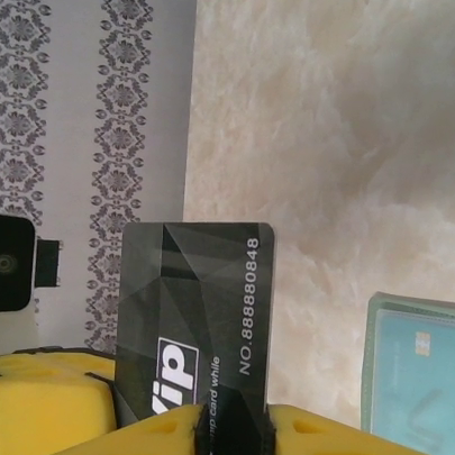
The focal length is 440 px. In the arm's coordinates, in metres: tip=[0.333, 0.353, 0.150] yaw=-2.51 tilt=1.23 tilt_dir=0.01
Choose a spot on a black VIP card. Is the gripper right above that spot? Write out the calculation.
Black VIP card: pixel (194, 296)
Where the gripper would land: (236, 425)
Offset right in the image ≈ -0.005 m
Offset up in the image ≈ 0.027 m
Image right, in the arm's axes = (cos(yaw), sin(yaw)) = (cos(-2.51), sin(-2.51)) = (-0.807, -0.590)
Image up, in the arm's axes = (-sin(yaw), cos(yaw)) = (0.590, -0.807)
Move = offset right · image right + offset up · image up = -0.005 · (-0.807, -0.590) + 0.027 · (0.590, -0.807) = (0.020, -0.019) m
Target = tip + move = (0.333, 0.353) + (0.020, -0.019) = (0.353, 0.334) m
Distance to move = √(0.020² + (-0.019)²) = 0.028 m
Lined up (within 0.02 m)? 0.028 ≥ 0.02, so no
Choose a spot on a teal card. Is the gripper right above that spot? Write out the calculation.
Teal card: pixel (427, 355)
Where the gripper would land: (236, 425)
Offset right in the image ≈ -0.071 m (measured in the arm's xy plane; from this camera angle, the point appears right of the landing spot)
Offset up in the image ≈ 0.003 m
Image right, in the arm's axes = (cos(yaw), sin(yaw)) = (cos(-2.51), sin(-2.51)) = (-0.807, -0.590)
Image up, in the arm's axes = (-sin(yaw), cos(yaw)) = (0.590, -0.807)
Move = offset right · image right + offset up · image up = -0.071 · (-0.807, -0.590) + 0.003 · (0.590, -0.807) = (0.059, 0.039) m
Target = tip + move = (0.333, 0.353) + (0.059, 0.039) = (0.392, 0.392) m
Distance to move = √(0.059² + 0.039²) = 0.071 m
Lined up (within 0.02 m)? 0.071 ≥ 0.02, so no
